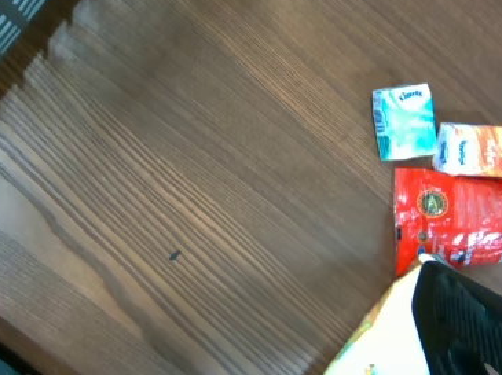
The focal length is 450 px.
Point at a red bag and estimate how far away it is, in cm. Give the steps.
Location: (468, 217)
Opposite edges: (471, 177), (473, 264)
Size in pixels = √((473 − 471)² + (264 − 177)²) = 87 px
Physical size ≈ 9.0 cm
Distance = focal length × physical size / size in pixels = 450 × 9.0 / 87 = 46.6 cm
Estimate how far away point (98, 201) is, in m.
0.43
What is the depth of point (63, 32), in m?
0.42
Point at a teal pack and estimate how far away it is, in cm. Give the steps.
Location: (403, 113)
Opposite edges: (399, 86), (409, 157)
Size in pixels = √((409 − 399)² + (157 − 86)²) = 72 px
Physical size ≈ 7.1 cm
Distance = focal length × physical size / size in pixels = 450 × 7.1 / 72 = 44.4 cm
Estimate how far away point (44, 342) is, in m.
0.43
